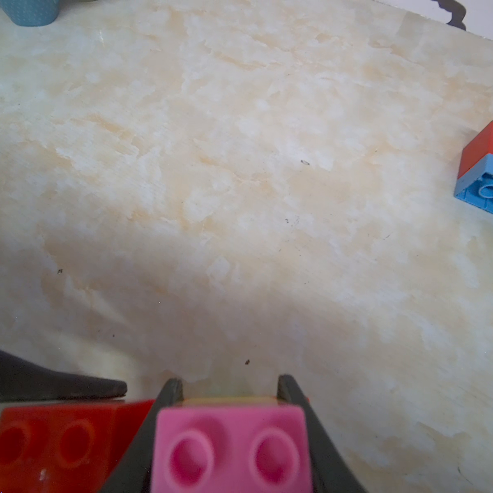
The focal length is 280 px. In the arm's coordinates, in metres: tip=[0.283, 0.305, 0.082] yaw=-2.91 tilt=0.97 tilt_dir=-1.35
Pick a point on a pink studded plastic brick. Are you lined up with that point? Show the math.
Pink studded plastic brick: at (231, 449)
Spot straight below the gripper: (232, 394)
Gap right in the image ≈ 0.000 m
Gap up in the image ≈ -0.009 m
Image right, in the arm's axes = (cos(yaw), sin(yaw)) = (cos(-2.91), sin(-2.91)) = (-0.973, -0.230)
Image up, in the arm's axes = (-sin(yaw), cos(yaw)) = (0.230, -0.973)
Move = gap right * image right + gap up * image up = 0.000 * (-0.973, -0.230) + (-0.009) * (0.230, -0.973) = (-0.002, 0.009) m
Target = tip + move = (0.283, 0.305) + (-0.002, 0.009) = (0.281, 0.314) m
Distance to move = sqrt((-0.002)^2 + 0.009^2) = 0.009 m
Lined up (within 0.02 m)? 0.009 < 0.02, so yes
